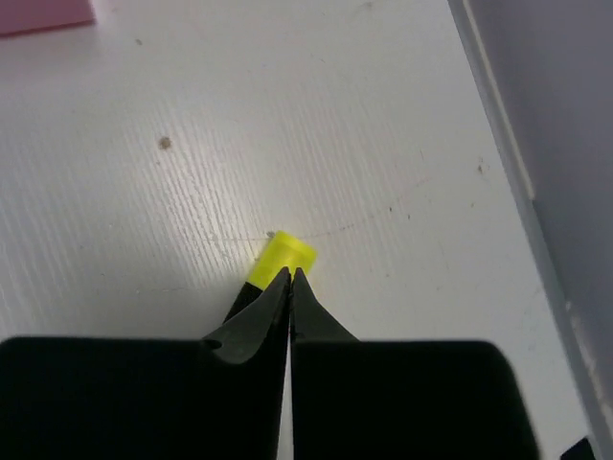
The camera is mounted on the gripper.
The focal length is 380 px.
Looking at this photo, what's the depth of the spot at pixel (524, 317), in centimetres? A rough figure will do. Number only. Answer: 26
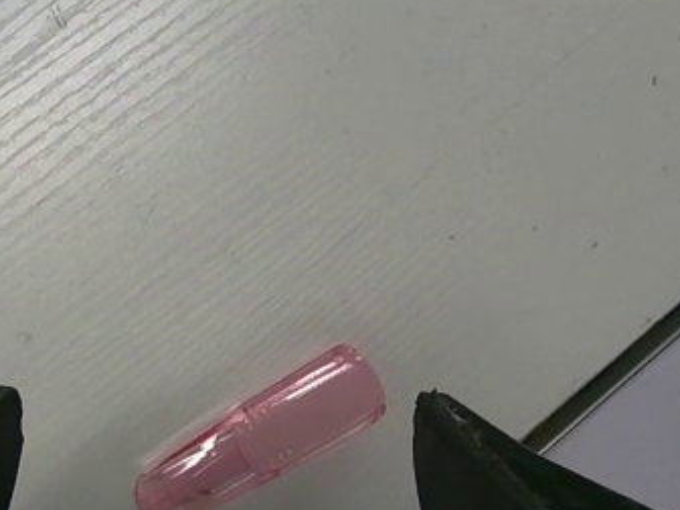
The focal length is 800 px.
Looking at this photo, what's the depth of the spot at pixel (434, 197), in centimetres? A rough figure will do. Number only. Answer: 27
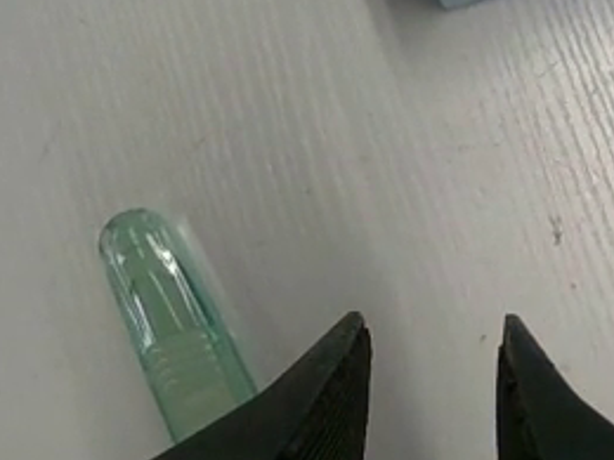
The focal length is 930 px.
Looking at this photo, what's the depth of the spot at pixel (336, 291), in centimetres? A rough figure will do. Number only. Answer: 27
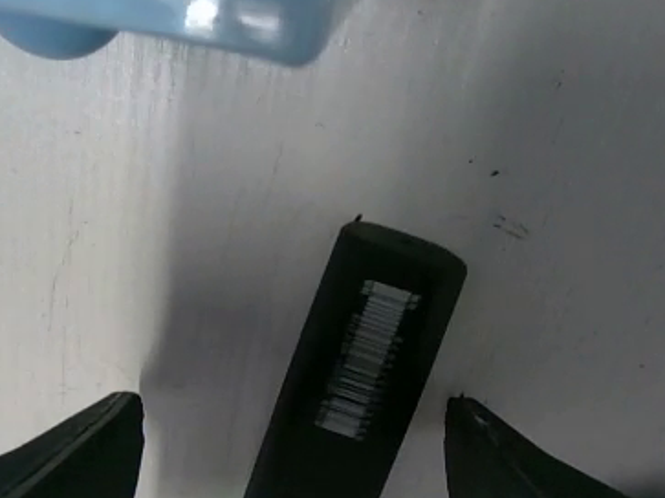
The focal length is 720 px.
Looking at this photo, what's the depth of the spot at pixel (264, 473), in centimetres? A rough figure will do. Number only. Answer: 14
